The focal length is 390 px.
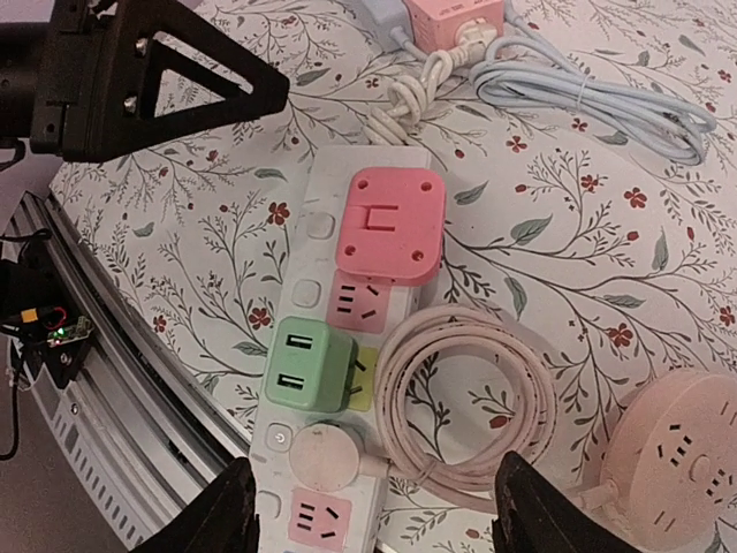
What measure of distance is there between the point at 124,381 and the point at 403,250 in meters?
0.251

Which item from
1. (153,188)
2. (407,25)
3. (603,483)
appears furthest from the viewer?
(153,188)

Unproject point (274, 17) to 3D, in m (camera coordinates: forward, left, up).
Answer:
(0.362, 0.106, 0.284)

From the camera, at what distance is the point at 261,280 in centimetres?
26.7

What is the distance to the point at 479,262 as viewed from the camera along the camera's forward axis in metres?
0.237

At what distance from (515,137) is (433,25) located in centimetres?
9.9

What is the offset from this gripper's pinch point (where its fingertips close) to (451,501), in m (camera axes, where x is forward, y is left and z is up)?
(0.066, -0.037, -0.053)

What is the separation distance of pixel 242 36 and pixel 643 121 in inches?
15.53

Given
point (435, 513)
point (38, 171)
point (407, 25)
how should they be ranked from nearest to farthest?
point (435, 513) < point (407, 25) < point (38, 171)

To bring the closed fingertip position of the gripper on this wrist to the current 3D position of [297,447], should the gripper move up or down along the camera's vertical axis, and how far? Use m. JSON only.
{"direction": "down", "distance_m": 0.033}

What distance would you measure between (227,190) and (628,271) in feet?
0.981

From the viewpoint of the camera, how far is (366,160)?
24.0 cm

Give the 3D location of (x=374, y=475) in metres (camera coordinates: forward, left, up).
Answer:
(0.175, -0.002, -0.098)

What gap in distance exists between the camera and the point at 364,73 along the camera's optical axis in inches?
11.97

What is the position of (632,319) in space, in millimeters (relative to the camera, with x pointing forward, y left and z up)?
(204, -162, -28)

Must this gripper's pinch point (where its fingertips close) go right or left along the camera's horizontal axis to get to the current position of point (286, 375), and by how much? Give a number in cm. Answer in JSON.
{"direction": "left", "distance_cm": 3.8}

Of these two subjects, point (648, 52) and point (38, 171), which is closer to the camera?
point (648, 52)

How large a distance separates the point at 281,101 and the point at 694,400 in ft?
0.767

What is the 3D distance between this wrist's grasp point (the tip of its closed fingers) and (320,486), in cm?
10.0

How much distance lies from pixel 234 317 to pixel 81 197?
0.891ft

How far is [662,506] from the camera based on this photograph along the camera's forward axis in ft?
0.437

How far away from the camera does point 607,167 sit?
0.768ft

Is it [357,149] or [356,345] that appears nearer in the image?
[356,345]

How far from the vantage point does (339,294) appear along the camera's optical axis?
0.219 metres

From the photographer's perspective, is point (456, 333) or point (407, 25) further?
point (407, 25)

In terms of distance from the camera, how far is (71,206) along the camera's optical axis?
0.354 meters

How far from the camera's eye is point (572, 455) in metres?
0.191
